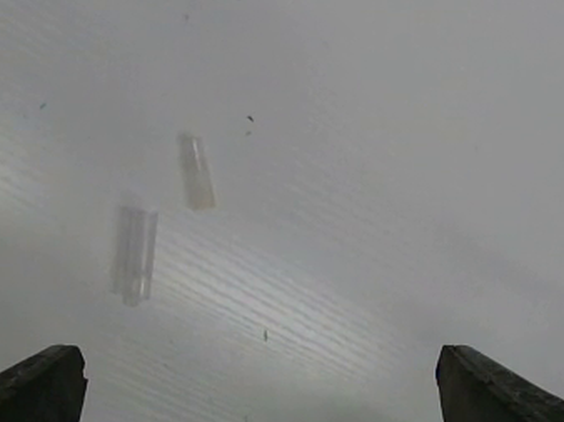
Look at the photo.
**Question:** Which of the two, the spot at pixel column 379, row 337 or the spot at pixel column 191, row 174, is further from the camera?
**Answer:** spot at pixel column 379, row 337

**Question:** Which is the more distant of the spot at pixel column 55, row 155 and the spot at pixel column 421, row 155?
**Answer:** spot at pixel column 421, row 155

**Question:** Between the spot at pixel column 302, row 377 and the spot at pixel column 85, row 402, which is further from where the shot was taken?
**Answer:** spot at pixel column 302, row 377

